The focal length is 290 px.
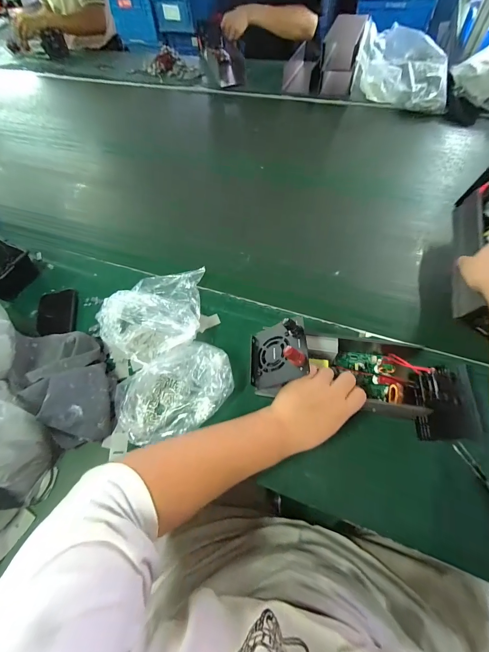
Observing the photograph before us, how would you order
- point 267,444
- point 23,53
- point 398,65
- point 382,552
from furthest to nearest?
1. point 23,53
2. point 398,65
3. point 382,552
4. point 267,444

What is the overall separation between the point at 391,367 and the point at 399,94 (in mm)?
884

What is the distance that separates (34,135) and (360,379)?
57.60 inches

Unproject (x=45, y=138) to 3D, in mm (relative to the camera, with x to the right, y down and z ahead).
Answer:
(-761, -716, 1064)

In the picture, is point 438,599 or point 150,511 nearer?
point 150,511

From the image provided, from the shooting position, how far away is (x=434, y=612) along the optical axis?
0.445m

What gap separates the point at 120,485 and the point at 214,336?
0.288m

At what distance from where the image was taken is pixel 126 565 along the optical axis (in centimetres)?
25.4

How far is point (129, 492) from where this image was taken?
0.960ft

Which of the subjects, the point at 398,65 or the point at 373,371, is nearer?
the point at 373,371

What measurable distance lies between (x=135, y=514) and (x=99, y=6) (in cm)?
215.3

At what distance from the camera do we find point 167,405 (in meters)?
0.481

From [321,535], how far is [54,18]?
2.359 m

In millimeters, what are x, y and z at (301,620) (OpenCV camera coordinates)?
(53, 277, 286)

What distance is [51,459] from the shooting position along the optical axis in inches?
17.30

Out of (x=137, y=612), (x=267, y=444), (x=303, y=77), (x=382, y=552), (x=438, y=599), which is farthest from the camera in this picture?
(x=303, y=77)

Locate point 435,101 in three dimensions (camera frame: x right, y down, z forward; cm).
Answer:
(56.1, -66.1, 83.8)

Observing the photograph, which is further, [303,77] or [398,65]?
[303,77]

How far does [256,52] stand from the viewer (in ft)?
5.166

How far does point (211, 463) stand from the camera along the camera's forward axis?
1.160 ft

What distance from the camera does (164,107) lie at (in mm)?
1017

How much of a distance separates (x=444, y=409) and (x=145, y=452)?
0.441 meters

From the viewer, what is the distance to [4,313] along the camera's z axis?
542mm
